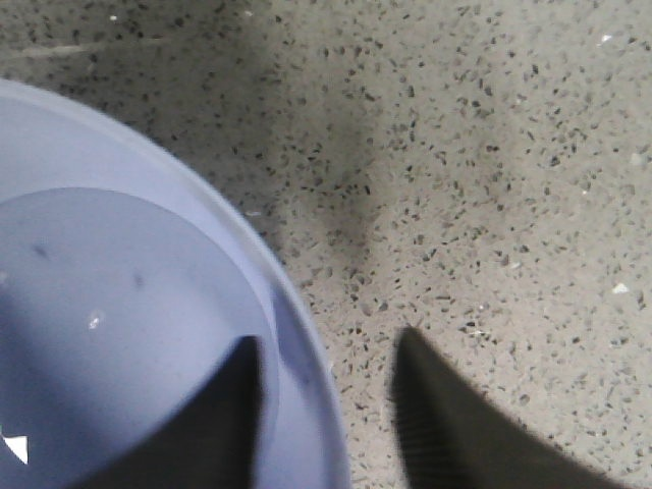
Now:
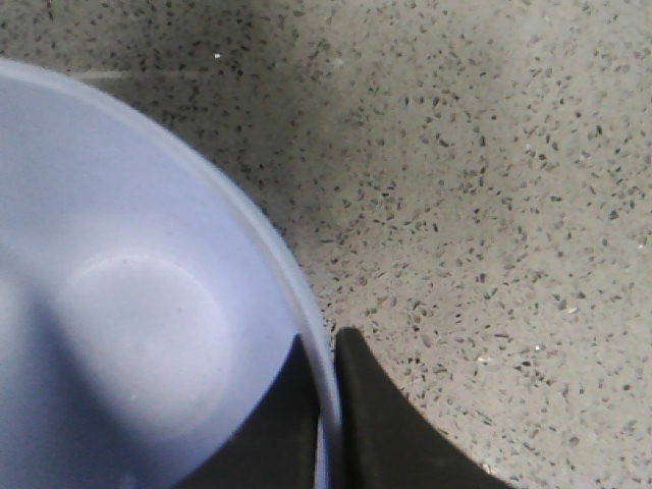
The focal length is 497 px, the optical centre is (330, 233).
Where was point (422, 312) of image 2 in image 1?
[359, 280]
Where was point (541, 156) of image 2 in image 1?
[474, 103]
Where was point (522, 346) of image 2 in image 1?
[465, 307]
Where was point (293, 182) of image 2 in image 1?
[211, 153]
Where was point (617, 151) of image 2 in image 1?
[556, 91]
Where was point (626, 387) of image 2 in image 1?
[575, 340]
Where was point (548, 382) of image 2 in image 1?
[494, 341]
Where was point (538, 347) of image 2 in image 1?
[482, 307]
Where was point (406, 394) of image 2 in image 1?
[350, 366]
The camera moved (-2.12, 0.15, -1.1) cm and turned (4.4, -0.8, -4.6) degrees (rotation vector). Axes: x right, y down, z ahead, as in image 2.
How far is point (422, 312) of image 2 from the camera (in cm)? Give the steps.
In image 1: (359, 280)
Lens distortion: small
Without the rotation = (359, 280) rotated by (-4.4, 0.8, 4.6) degrees = (361, 321)
Shift in x = 361 − 422 = -61 px
Pixels from centre = 361 − 330 = 31 px
Depth = (focal length × move right − pixels from centre × move ahead) / shift = (497 × (-2.12) − 31 × (-1.1)) / (-61) = (-1053.64 − (-34.1)) / (-61) = -1019.54 / (-61) = 16.7 cm
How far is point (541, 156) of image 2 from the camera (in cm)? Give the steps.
In image 1: (474, 103)
Lens distortion: small
Without the rotation = (474, 103) rotated by (-4.4, 0.8, 4.6) degrees = (488, 155)
Shift in x = 488 − 541 = -53 px
Pixels from centre = 488 − 330 = 158 px
Depth = (focal length × move right − pixels from centre × move ahead) / shift = (497 × (-2.12) − 158 × (-1.1)) / (-53) = (-1053.64 − (-173.8)) / (-53) = -879.84 / (-53) = 16.6 cm
